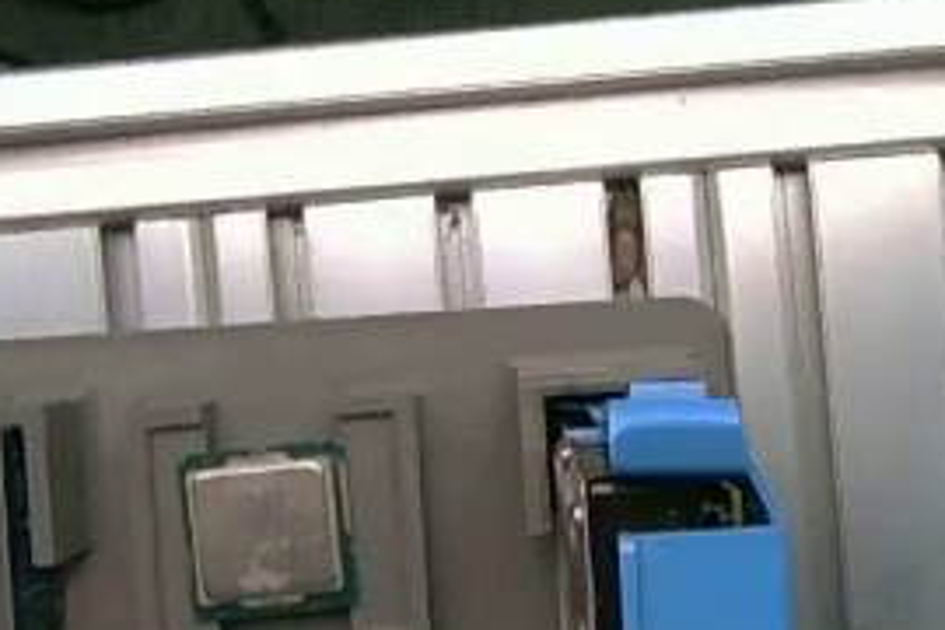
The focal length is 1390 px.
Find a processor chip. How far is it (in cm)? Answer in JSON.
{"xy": [267, 512], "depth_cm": 30.6}
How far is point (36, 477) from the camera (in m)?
0.296
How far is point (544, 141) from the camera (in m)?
0.329
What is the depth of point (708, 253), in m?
0.330
